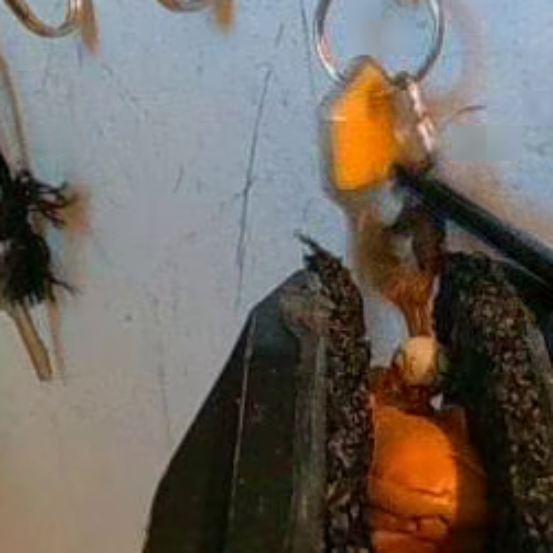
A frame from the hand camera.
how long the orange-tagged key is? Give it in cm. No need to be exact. 2 centimeters end to end.
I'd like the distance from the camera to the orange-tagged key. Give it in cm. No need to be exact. Around 12 centimeters.
